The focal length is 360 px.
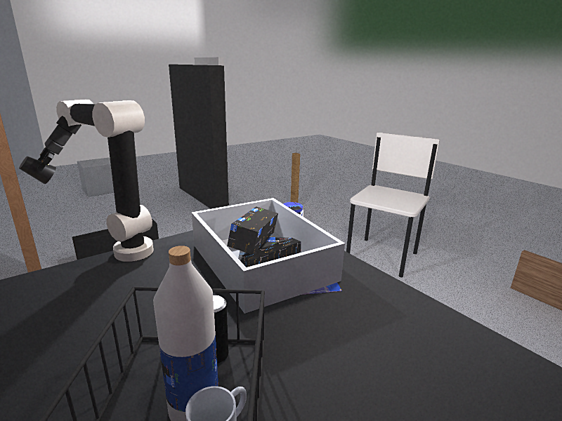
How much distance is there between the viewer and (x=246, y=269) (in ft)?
2.71

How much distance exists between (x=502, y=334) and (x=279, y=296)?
1555 mm

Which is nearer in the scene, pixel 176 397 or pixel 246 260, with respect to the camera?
pixel 176 397

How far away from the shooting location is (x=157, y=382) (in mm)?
673

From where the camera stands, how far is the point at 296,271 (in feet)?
2.97

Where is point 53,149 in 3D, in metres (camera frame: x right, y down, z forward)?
(-0.800, -0.213, 1.246)

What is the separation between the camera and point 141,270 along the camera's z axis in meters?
1.04

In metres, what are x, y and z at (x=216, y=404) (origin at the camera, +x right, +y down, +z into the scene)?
(-0.106, 0.317, 0.580)

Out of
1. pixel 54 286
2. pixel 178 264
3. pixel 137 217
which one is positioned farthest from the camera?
pixel 137 217

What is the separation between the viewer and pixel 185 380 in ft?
1.80

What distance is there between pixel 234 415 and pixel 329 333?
330mm

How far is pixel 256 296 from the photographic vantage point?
0.86 meters

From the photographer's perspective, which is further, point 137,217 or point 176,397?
point 137,217

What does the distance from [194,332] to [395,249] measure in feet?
7.87

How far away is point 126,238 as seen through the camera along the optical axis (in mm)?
1047

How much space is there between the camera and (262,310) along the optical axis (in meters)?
0.67

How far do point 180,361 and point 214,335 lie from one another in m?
0.06

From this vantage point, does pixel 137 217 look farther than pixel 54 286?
Yes

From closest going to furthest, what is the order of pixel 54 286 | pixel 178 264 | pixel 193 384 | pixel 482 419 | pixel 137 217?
pixel 178 264, pixel 193 384, pixel 482 419, pixel 54 286, pixel 137 217

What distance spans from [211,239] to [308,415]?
53.4cm

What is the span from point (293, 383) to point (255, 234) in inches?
15.83

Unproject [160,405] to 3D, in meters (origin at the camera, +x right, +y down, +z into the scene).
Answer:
(-0.213, 0.345, 0.629)

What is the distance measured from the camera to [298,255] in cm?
89.3
